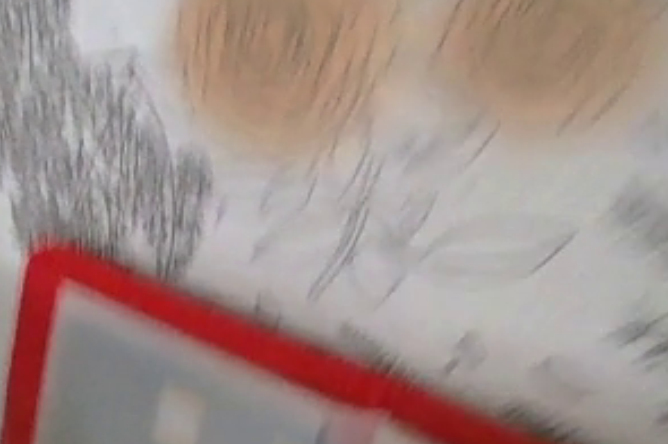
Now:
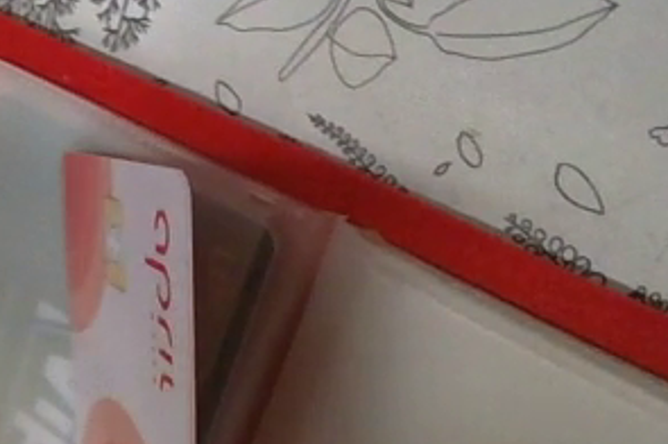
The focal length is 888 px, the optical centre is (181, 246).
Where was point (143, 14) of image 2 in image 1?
[190, 244]
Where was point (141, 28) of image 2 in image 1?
[188, 255]
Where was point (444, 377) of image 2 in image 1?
out of view
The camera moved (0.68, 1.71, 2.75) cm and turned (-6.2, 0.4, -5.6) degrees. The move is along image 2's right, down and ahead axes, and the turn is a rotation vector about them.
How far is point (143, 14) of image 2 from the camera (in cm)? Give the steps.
Same point in image 1: (190, 244)
Lens distortion: small
Without the rotation = (190, 244) rotated by (6.2, -0.4, 5.6) degrees = (189, 148)
Shift in y = 148 - 14 = 134 px
Pixels from centre = 148 - 246 = -98 px
Depth = (focal length * move down - pixels from centre * move ahead) / shift = (888 * 1.71 - (-98) * 2.75) / 134 = (1518.48 - (-269.5)) / 134 = 1787.98 / 134 = 13.3 cm
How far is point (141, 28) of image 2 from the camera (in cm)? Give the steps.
Same point in image 1: (188, 255)
Lens distortion: small
Without the rotation = (188, 255) rotated by (6.2, -0.4, 5.6) degrees = (186, 159)
Shift in y = 159 - 28 = 131 px
Pixels from centre = 159 - 246 = -87 px
Depth = (focal length * move down - pixels from centre * move ahead) / shift = (888 * 1.71 - (-87) * 2.75) / 131 = (1518.48 - (-239.25)) / 131 = 1757.73 / 131 = 13.4 cm
